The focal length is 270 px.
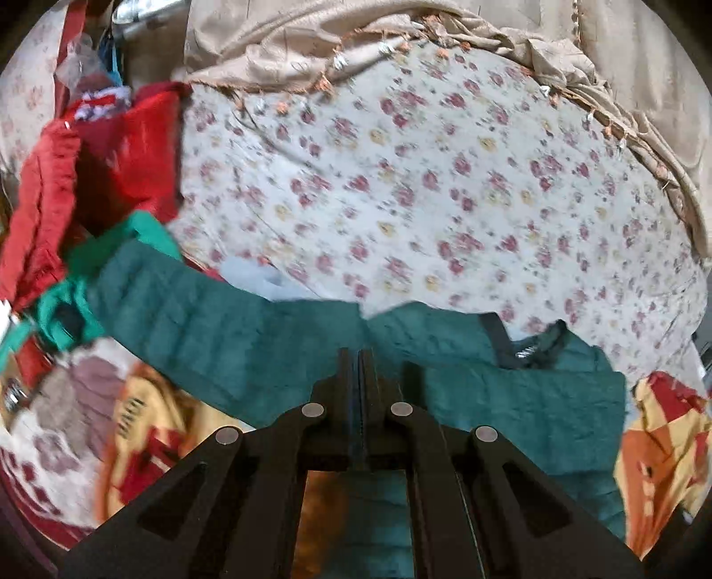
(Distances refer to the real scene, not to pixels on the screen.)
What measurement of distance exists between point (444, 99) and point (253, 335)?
45.4 centimetres

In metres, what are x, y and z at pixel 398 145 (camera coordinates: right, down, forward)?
(0.071, -0.227, 0.381)

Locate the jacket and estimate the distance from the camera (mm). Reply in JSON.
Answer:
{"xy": [276, 348], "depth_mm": 321}

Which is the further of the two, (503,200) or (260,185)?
(260,185)

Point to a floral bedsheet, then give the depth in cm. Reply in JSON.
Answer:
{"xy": [423, 178], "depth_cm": 39.3}

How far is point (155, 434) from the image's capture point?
0.229 m

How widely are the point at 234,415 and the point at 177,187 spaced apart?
0.448 m

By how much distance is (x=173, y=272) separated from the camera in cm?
32.7

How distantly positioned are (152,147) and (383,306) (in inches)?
20.00

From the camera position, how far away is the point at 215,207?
17.39 inches

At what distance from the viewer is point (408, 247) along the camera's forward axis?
42.3 cm

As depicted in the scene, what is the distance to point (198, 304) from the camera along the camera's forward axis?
335mm

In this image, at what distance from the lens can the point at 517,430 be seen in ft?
0.851

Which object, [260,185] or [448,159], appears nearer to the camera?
[448,159]

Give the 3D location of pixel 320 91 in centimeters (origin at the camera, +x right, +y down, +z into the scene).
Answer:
(-5.2, -31.9, 35.1)

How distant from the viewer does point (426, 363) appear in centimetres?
35.1

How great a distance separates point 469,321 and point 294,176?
0.373 m

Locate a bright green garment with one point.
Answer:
(71, 303)

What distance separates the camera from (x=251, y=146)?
0.425 m
